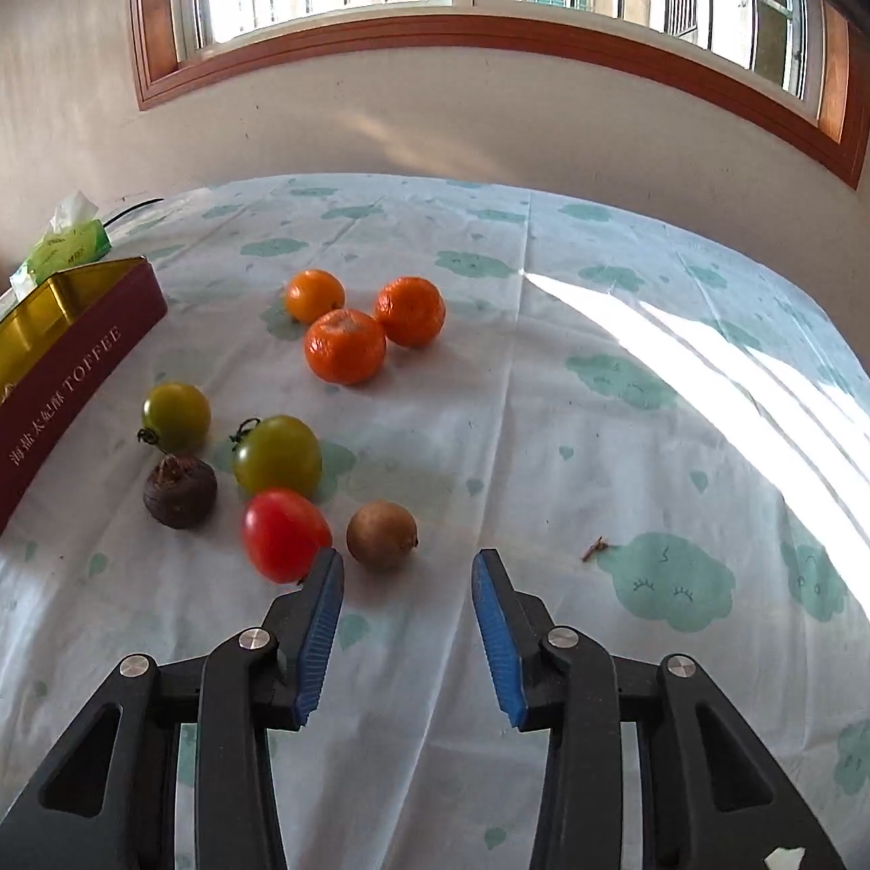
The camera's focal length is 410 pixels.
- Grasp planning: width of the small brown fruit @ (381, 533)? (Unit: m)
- around 0.024 m
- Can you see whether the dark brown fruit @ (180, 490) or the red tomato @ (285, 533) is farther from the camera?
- the dark brown fruit
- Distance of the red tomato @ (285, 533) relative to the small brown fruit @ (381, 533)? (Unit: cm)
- around 3.3 cm
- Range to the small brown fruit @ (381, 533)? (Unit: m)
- around 0.140 m
